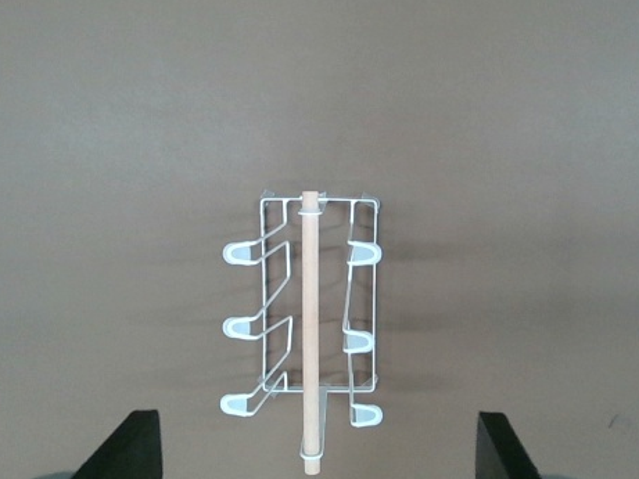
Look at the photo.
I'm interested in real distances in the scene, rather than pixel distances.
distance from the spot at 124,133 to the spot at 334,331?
approx 0.332 m
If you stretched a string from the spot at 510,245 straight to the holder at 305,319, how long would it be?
About 0.290 m.
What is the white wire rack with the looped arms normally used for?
Holding or hanging things
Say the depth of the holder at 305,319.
Roughly 0.455 m from the viewpoint.
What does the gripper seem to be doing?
It seems to be open and lined up with a white wire rack, perhaps to pick something up or place something there.
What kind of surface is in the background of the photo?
A plain, smooth grey-brown surface
